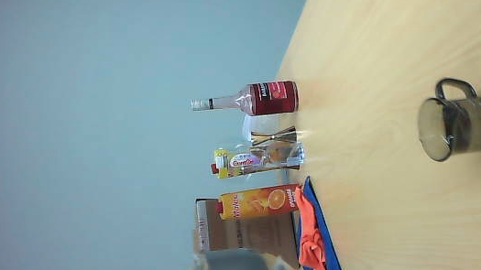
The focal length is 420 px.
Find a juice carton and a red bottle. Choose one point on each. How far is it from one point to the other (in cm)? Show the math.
Juice carton: pixel (256, 202), depth ≈ 120.9 cm
Red bottle: pixel (256, 98), depth ≈ 113.1 cm
Gap in the image plane ≈ 30.1 cm
Depth gap = 120.9 - 113.1 = 7.8 cm
Distance = √(gap in the image plane² + depth gap²) = √(30.1² + 7.8²) = 31.1 cm
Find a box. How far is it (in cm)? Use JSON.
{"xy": [247, 232], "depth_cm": 132.4}
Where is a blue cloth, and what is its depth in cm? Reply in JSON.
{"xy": [326, 232], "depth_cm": 100.1}
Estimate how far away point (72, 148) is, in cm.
221.0
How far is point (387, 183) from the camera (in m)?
0.64
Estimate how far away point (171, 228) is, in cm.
216.8
